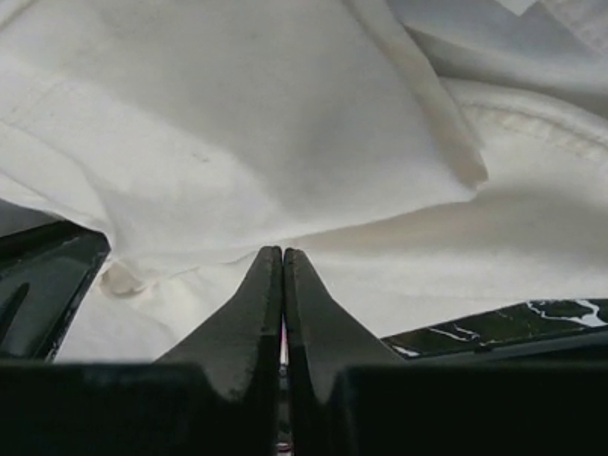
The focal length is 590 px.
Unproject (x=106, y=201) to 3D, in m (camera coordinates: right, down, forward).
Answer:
(-0.068, -0.009, 0.201)

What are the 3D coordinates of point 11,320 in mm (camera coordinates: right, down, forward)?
(-121, 38, 243)

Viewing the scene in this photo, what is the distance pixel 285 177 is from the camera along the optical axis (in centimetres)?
15.7

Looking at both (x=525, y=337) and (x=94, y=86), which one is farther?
(x=525, y=337)

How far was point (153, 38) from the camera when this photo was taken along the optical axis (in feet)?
0.437

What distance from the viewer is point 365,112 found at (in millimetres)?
137

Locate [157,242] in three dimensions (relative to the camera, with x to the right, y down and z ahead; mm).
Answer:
(-52, 5, 210)

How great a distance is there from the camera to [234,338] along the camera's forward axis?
0.090 metres

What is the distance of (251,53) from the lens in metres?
0.133

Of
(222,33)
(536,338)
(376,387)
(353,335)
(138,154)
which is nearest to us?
(376,387)

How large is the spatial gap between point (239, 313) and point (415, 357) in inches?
9.24

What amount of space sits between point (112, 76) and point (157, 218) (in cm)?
6.4

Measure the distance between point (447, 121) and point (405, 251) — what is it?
4.8cm

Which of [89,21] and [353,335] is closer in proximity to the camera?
[353,335]

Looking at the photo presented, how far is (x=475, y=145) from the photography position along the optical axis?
0.144 m

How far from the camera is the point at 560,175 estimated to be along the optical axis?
0.487ft

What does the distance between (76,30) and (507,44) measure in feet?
0.319

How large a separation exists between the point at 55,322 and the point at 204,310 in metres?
0.070

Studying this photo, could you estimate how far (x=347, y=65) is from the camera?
130mm

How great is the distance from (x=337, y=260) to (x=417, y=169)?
5.2cm

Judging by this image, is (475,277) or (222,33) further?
(475,277)

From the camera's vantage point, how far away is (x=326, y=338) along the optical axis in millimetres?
90

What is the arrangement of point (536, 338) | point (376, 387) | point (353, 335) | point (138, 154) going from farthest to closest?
1. point (536, 338)
2. point (138, 154)
3. point (353, 335)
4. point (376, 387)
